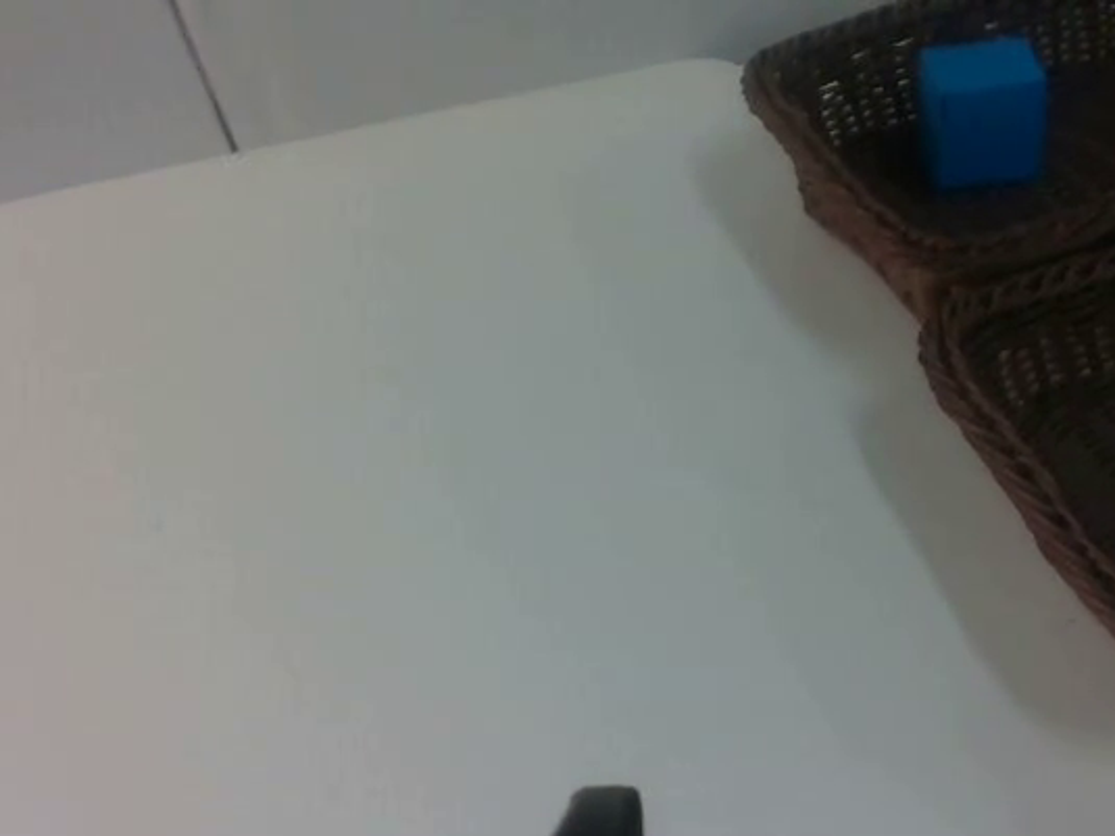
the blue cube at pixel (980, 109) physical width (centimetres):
5.6
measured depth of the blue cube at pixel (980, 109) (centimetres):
58.7
